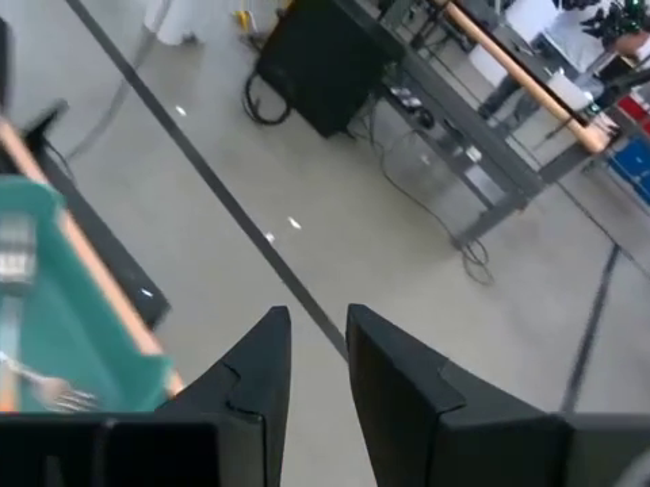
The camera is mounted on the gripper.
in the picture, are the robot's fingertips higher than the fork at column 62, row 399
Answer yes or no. yes
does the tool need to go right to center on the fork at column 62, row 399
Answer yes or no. no
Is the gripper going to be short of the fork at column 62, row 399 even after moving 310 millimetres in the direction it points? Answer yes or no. no
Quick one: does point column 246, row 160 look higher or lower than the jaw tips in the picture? higher
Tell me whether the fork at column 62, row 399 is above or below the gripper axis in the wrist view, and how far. 169 millimetres down
